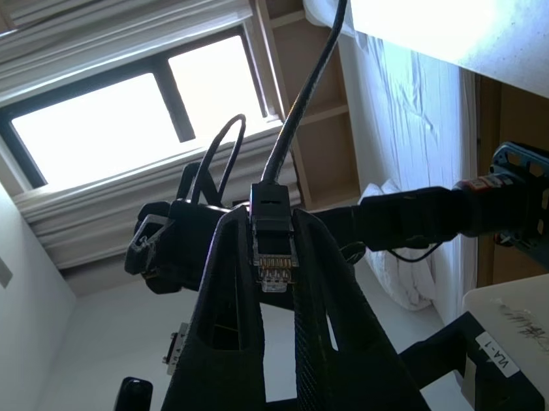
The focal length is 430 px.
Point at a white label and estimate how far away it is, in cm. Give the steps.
Location: (489, 346)
Edges: (479, 334), (513, 374)
Size in pixels = sqrt((513 - 479)**2 + (374 - 334)**2) = 52 px
Physical size ~ 3.5 cm
Depth = focal length * physical size / size in pixels = 430 * 3.5 / 52 = 28.9 cm
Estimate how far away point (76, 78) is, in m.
2.406
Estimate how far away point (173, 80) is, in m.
2.521
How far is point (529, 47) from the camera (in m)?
0.496
